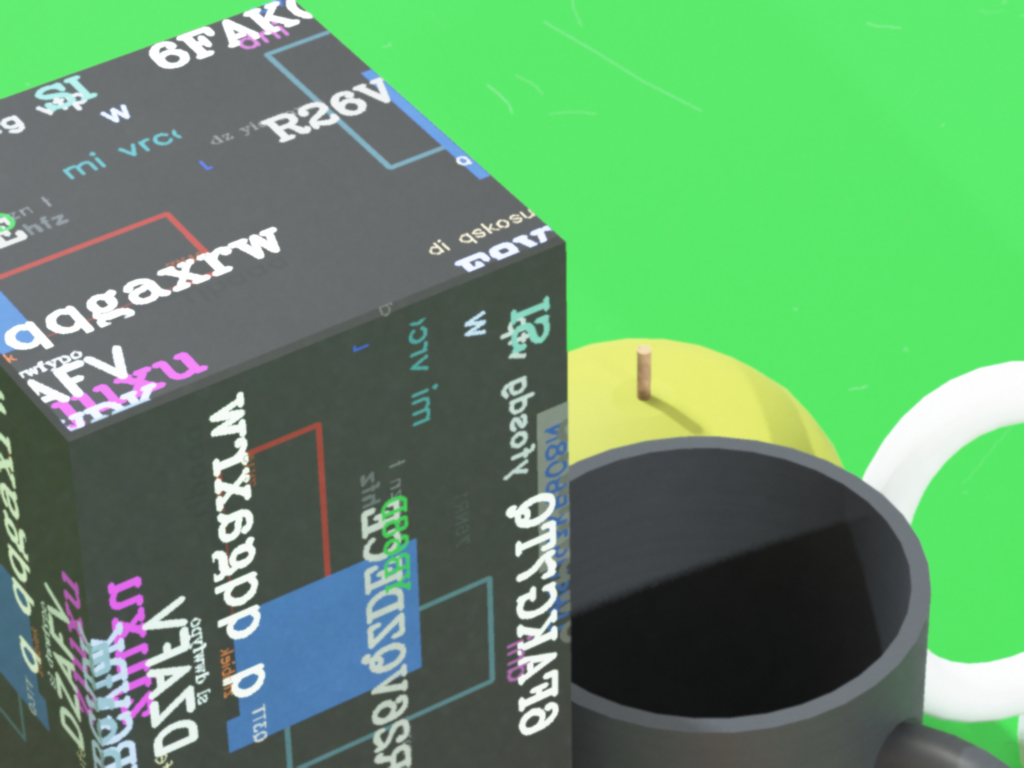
depth at point column 205, row 634: 0.510m.
farther from camera (point column 597, row 315 vs point column 524, row 638): Point column 597, row 315.
depth at point column 695, row 332: 0.792m.
point column 706, row 599 z-depth: 0.637m.
depth to point column 927, row 315: 0.795m.
distance camera to point column 535, row 467: 0.528m.
3D dist point column 205, row 634 to point column 535, row 467: 0.052m.
